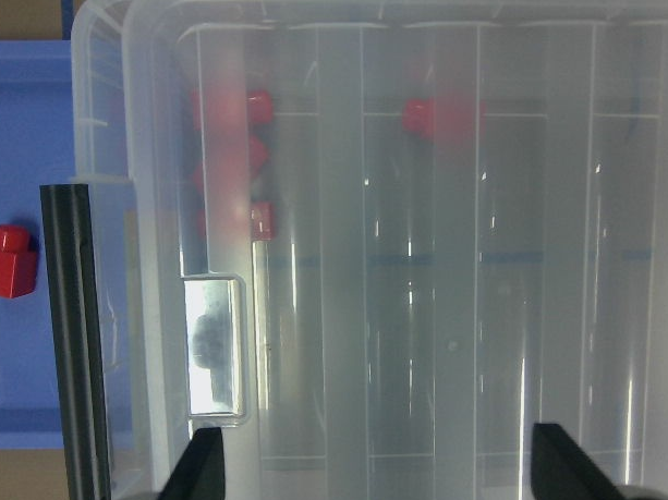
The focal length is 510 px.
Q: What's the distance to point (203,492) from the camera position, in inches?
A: 4.9 inches
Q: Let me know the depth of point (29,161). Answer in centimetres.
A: 42.6 centimetres
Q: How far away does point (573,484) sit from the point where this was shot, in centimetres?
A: 11.8 centimetres
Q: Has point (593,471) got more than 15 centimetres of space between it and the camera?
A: No
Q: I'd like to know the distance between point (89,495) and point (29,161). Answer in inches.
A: 11.3 inches
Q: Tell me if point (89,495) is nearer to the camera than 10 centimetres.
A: No
